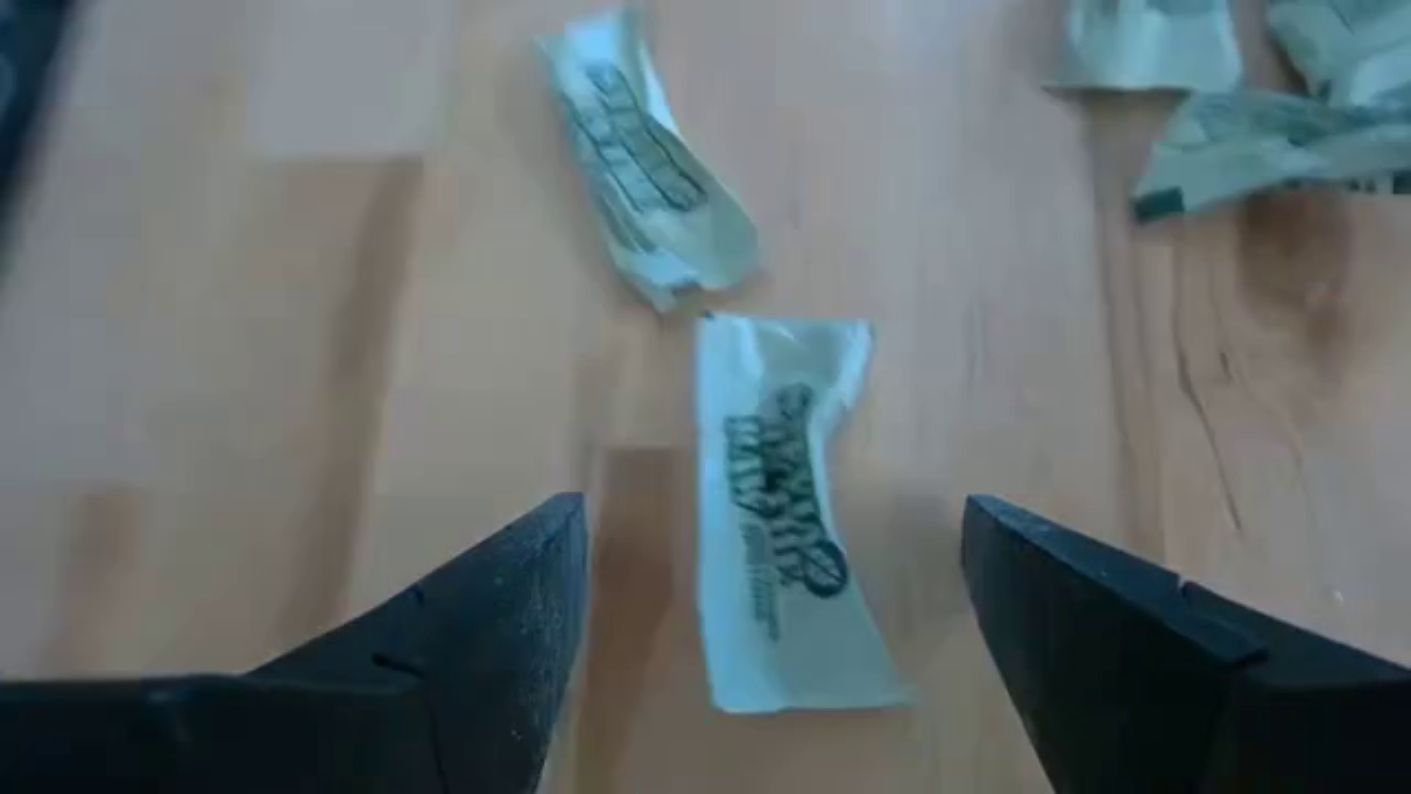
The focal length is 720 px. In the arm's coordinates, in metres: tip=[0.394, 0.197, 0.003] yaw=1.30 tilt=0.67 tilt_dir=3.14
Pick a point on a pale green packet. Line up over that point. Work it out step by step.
Pale green packet: at (1251, 142)
Where the gripper would land: (792, 526)
Offset right in the picture ≈ 0.077 m
Offset up in the picture ≈ 0.061 m
Picture right, in the arm's axes = (cos(yaw), sin(yaw)) = (cos(1.30), sin(1.30)) = (0.267, 0.964)
Picture up, in the arm's axes = (-sin(yaw), cos(yaw)) = (-0.964, 0.267)
Move = offset right × picture right + offset up × picture up = 0.077 × (0.267, 0.964) + 0.061 × (-0.964, 0.267) = (-0.038, 0.091) m
New position = tip + move = (0.394, 0.197) + (-0.038, 0.091) = (0.356, 0.288) m
Length of the move = √((-0.038)² + 0.091²) = 0.099 m
Lined up before the move (within 0.02 m)? 0.099 ≥ 0.02, so no
